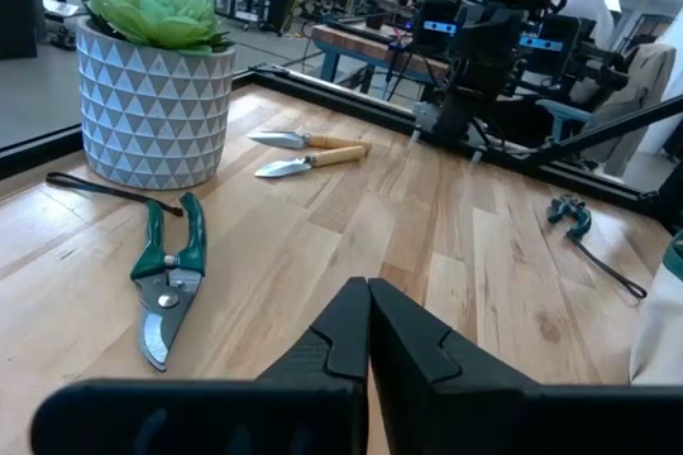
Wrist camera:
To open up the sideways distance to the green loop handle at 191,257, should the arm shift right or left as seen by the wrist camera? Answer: right
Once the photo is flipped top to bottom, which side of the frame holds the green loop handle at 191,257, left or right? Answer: left
